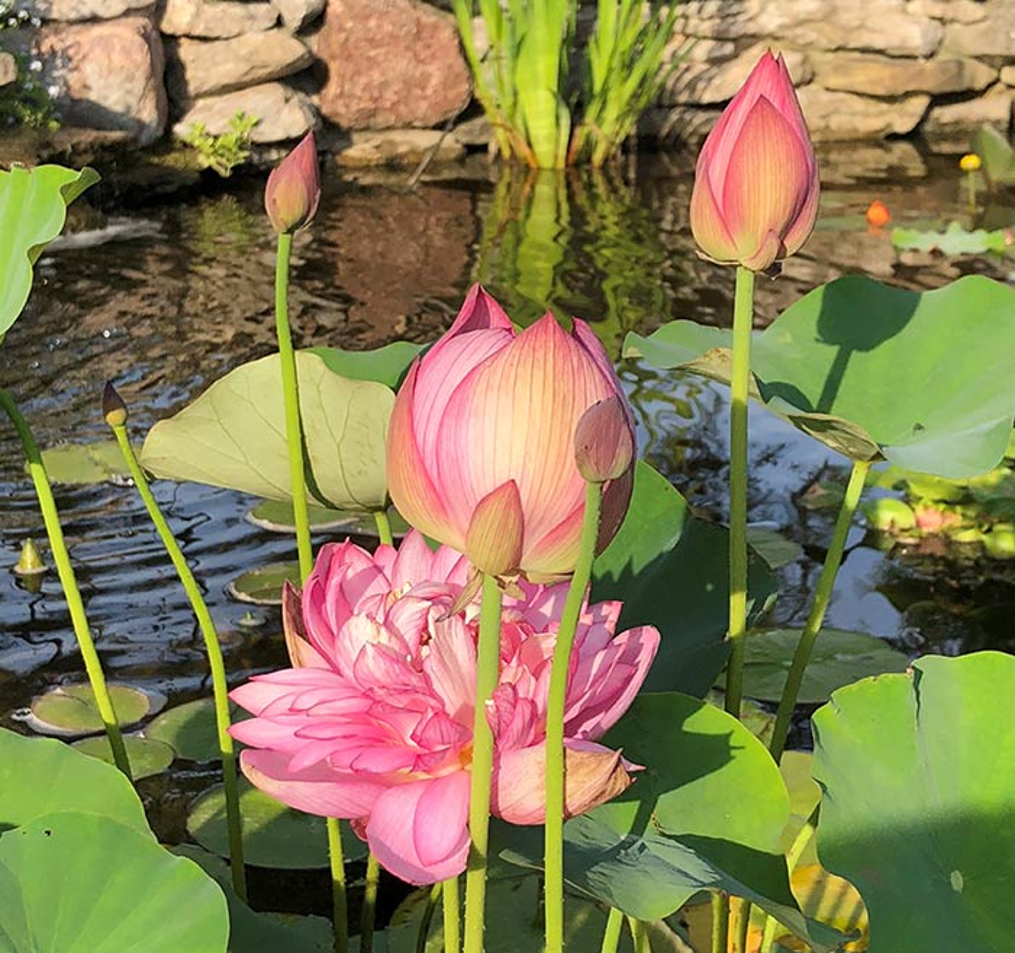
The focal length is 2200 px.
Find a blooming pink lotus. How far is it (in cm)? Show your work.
Pixel: (424, 704)
Edges: (232, 727), (635, 692)
Size in pixels = sqrt((635 - 232)^2 + (727 - 692)^2) = 405 px
Physical size: about 16.9 cm
Depth = focal length * physical size / size in pixels = 2200 * 16.9 / 405 = 91.8 cm
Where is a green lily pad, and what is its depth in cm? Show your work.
Pixel: (260, 444)
Edges: (150, 435), (384, 435)
Size in pixels = 384 - 150 = 234 px
Physical size: about 13.1 cm
Depth = focal length * physical size / size in pixels = 2200 * 13.1 / 234 = 123.2 cm
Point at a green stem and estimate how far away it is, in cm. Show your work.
Pixel: (210, 656)
Edges: (123, 425), (245, 895)
Size in pixels = sqrt((245 - 123)^2 + (895 - 425)^2) = 486 px
Physical size: about 25.9 cm
Depth = focal length * physical size / size in pixels = 2200 * 25.9 / 486 = 117.2 cm
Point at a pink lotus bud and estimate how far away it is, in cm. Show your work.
Pixel: (500, 431)
Edges: (503, 312), (512, 567)
Size in pixels = sqrt((512 - 503)^2 + (567 - 312)^2) = 255 px
Physical size: about 10.1 cm
Depth = focal length * physical size / size in pixels = 2200 * 10.1 / 255 = 87.1 cm
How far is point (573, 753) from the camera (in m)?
0.897
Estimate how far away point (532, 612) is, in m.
0.973
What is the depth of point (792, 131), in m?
1.025
